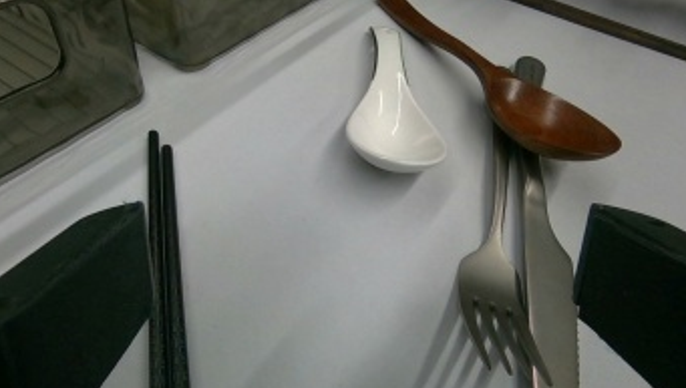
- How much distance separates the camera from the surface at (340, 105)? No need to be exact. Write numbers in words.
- two hundred fifteen millimetres
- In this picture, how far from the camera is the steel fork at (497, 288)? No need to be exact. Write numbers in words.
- one hundred sixty millimetres
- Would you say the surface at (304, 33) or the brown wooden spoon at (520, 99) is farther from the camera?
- the surface at (304, 33)
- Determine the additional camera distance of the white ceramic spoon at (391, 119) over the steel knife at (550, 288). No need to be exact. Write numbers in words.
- thirty-six millimetres
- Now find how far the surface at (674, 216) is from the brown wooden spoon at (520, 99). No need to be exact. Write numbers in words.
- eighty-four millimetres
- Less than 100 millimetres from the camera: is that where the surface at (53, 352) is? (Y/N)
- Y
